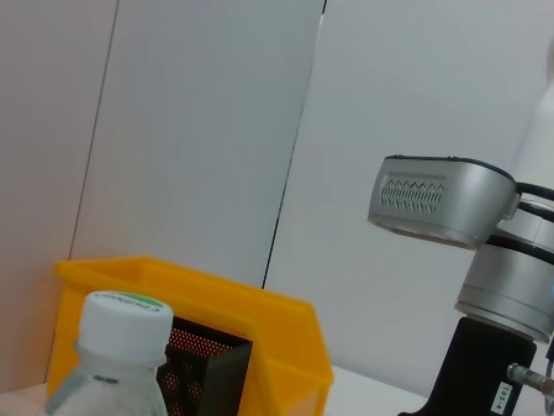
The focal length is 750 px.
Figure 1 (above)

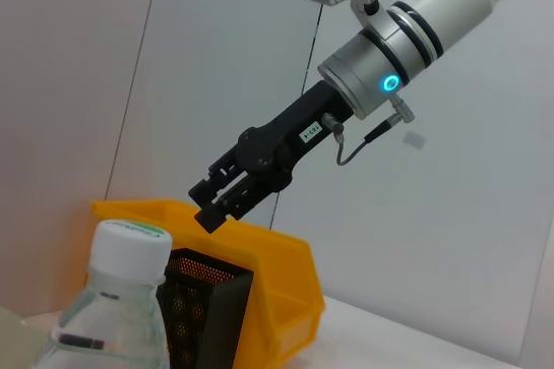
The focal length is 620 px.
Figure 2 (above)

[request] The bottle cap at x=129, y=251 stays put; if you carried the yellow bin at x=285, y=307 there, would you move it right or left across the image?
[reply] left
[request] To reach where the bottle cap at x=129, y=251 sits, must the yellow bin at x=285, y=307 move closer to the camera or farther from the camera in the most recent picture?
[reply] closer
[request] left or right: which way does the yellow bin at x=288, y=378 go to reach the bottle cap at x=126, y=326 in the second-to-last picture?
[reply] left
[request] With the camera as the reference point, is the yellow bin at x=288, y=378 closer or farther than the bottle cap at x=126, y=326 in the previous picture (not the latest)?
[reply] farther
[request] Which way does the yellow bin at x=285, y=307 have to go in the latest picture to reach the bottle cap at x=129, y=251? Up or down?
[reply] up
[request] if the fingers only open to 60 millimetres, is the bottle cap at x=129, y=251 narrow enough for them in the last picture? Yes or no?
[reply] yes
